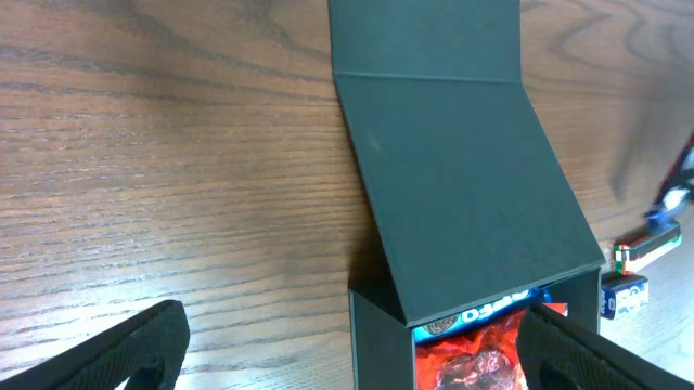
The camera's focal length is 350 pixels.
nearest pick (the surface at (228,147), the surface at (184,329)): The surface at (184,329)
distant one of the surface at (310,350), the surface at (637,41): The surface at (637,41)
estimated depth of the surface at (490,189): 10.6 inches
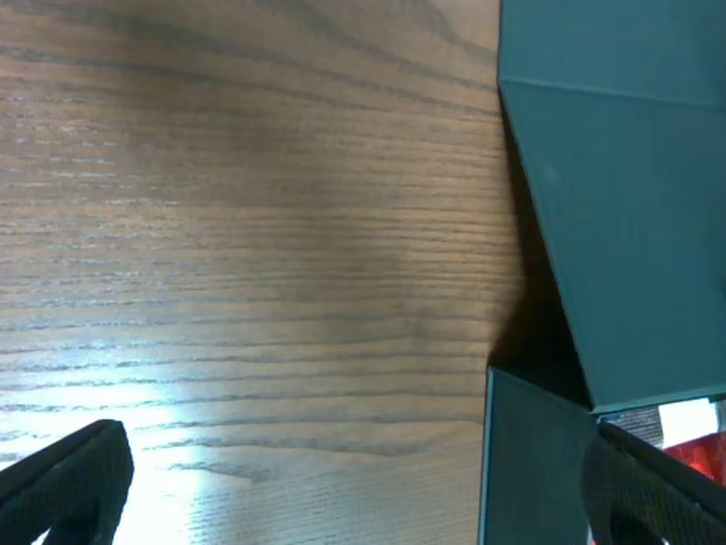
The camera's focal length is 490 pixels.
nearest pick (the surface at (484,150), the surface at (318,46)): The surface at (318,46)
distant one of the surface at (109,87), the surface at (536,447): The surface at (536,447)
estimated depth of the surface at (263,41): 9.0 inches
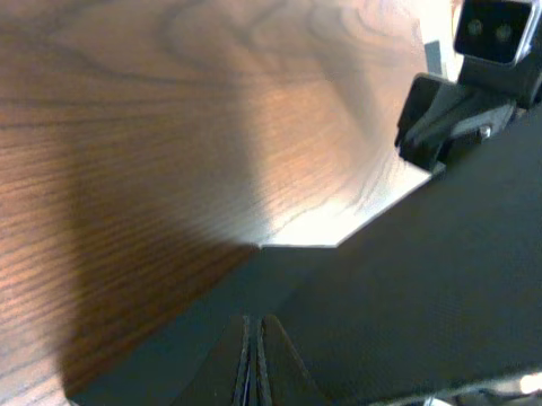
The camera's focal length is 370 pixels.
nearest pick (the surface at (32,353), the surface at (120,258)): The surface at (32,353)
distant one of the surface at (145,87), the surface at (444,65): The surface at (444,65)
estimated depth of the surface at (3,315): 7.3 inches
